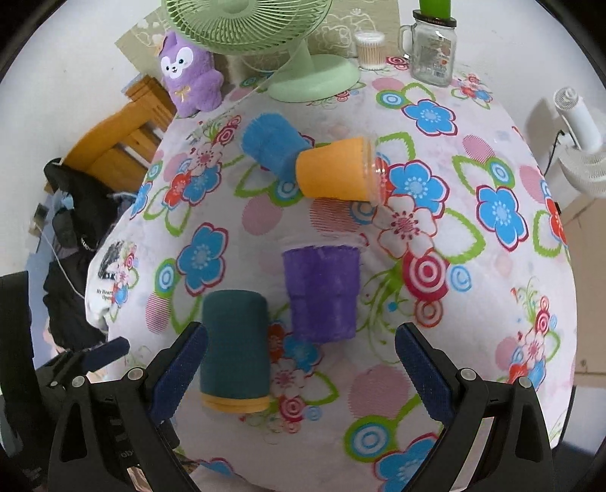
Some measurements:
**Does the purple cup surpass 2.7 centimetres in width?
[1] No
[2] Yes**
2

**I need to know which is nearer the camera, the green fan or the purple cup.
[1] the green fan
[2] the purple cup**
2

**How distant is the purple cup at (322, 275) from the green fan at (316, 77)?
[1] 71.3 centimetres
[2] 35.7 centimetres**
2

